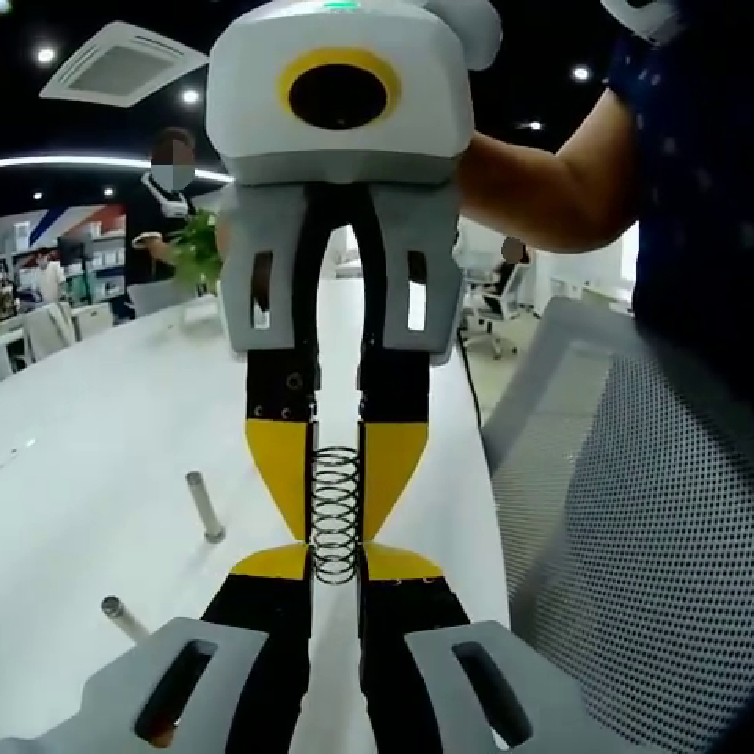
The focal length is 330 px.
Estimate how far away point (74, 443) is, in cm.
32.0
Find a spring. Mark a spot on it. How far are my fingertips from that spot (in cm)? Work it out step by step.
Where the fingertips would meet: at (353, 544), depth ≈ 11.6 cm
Spring: at (333, 514), depth ≈ 10.7 cm
Ahead = object depth - fingertip depth = 10.7 - 11.6 = -0.9 cm
Right of the fingertips ≈ -0.7 cm
Down from the fingertips ≈ -1.6 cm
Straight-line distance = sqrt(ahead^2 + right^2 + down^2) = sqrt((-0.9)^2 + (-0.7)^2 + (-1.6)^2) = 2.0 cm
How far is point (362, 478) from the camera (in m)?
0.103
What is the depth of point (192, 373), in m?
0.530
